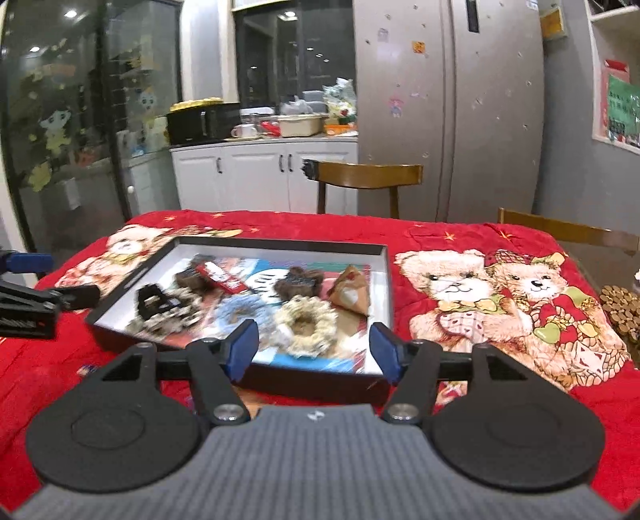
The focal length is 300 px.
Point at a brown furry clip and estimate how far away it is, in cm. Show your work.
Location: (295, 281)
Edges: (272, 287), (323, 278)
Size in the image = sqrt((323 - 272)^2 + (287 - 278)^2) = 52 px
True size: about 6.0 cm
Depth = focal length * true size / size in the image = 300 * 6.0 / 52 = 34.6 cm
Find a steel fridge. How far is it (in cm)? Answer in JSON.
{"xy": [447, 107], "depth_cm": 112.2}
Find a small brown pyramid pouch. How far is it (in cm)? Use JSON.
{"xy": [352, 294], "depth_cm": 30.4}
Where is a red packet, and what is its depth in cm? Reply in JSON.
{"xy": [221, 275], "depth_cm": 34.2}
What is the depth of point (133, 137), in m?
1.681
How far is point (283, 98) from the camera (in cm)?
206.8
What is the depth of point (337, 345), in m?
0.276
